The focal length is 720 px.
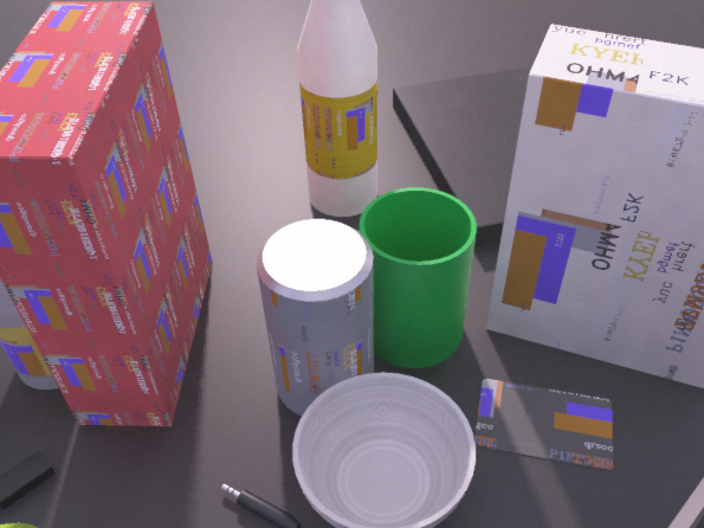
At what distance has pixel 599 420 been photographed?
1.514 ft

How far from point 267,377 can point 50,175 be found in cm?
21.9

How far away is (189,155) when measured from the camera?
682mm

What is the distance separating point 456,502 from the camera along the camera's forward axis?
1.243 feet

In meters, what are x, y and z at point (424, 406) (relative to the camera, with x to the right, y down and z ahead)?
(0.045, 0.089, 0.442)

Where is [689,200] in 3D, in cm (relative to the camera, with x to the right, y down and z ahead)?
(18.4, -3.5, 39.0)

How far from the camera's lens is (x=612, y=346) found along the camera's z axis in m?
0.484

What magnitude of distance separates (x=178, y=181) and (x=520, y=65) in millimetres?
459

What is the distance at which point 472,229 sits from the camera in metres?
0.448

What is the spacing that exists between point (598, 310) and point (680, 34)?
0.518 metres

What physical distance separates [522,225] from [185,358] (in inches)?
9.65

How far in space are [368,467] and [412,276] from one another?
120 millimetres

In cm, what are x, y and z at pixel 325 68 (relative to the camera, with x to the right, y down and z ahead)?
(-1.8, -14.0, 51.8)

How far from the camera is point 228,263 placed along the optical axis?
22.70 inches

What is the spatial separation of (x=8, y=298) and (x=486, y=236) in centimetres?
34.8

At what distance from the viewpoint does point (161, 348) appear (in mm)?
447

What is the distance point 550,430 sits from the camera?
1.501 feet

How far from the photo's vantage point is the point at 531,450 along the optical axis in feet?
1.468
